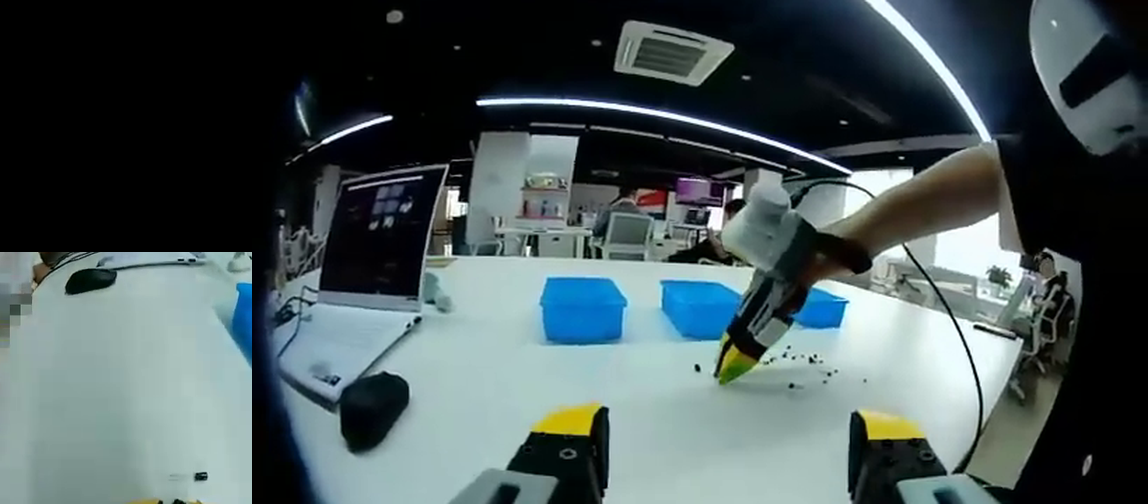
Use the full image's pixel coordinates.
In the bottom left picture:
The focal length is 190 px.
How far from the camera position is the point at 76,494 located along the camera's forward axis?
0.120 metres

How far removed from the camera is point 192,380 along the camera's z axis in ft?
0.536

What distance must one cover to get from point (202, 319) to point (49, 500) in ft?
0.831

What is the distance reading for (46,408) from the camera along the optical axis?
173mm

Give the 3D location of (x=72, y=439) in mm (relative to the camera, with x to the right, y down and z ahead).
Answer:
(-46, 48, 148)

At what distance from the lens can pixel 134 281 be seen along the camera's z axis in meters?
0.317

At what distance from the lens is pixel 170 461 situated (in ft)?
0.404

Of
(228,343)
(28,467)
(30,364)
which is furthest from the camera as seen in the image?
(30,364)

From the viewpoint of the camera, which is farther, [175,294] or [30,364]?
[175,294]

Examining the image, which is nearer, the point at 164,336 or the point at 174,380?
the point at 174,380

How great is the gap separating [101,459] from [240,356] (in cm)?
16.9

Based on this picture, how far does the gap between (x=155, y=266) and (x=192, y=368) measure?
303 millimetres

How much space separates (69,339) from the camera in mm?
232

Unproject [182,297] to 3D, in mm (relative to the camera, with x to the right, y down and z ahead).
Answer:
(78, -126, 260)

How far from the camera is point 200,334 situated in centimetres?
20.1

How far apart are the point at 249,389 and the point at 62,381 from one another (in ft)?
0.605

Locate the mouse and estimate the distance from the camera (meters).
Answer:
(91, 280), 0.304 meters

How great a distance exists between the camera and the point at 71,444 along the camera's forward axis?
14.6 centimetres
